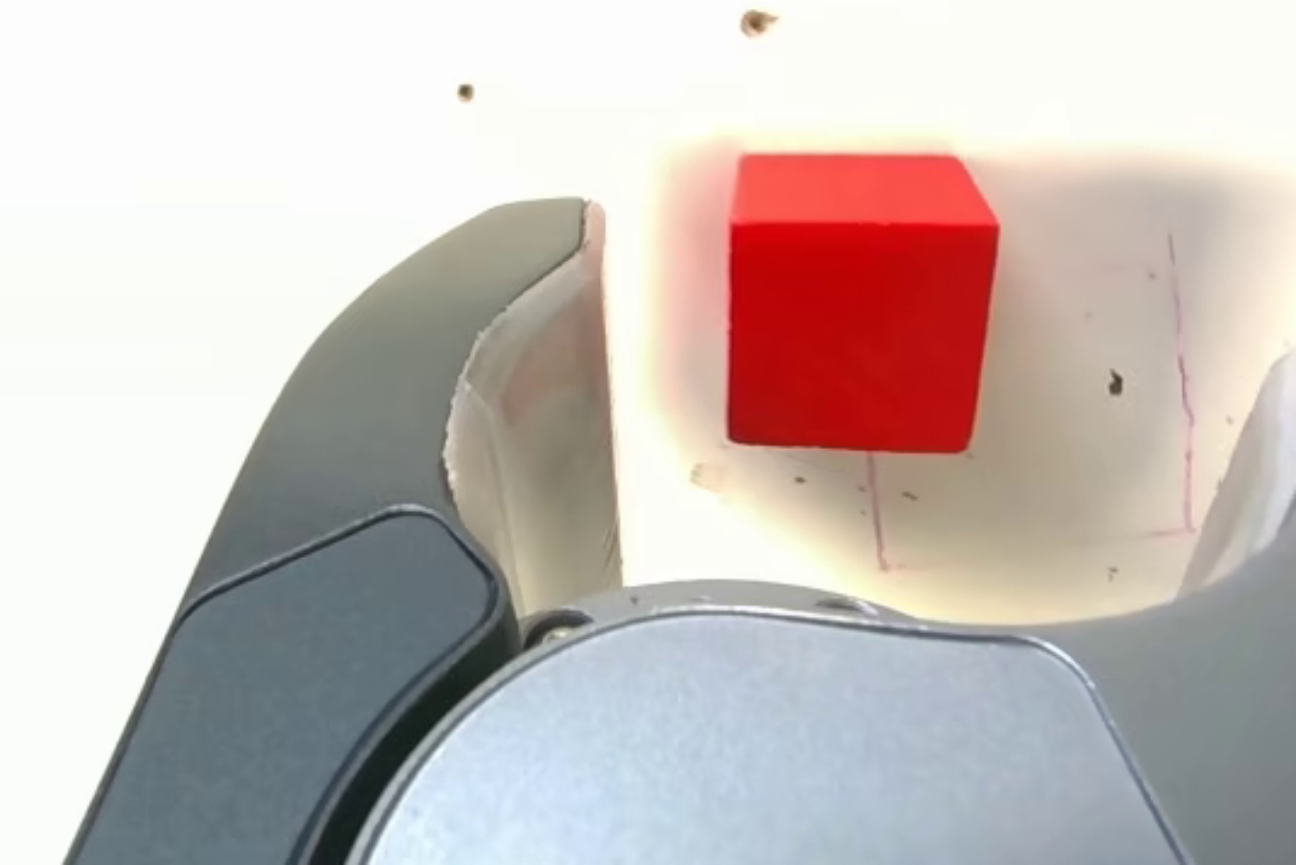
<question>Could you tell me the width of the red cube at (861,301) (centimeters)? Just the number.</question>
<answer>4.0</answer>
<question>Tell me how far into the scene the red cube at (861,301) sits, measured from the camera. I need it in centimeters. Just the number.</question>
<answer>14.8</answer>
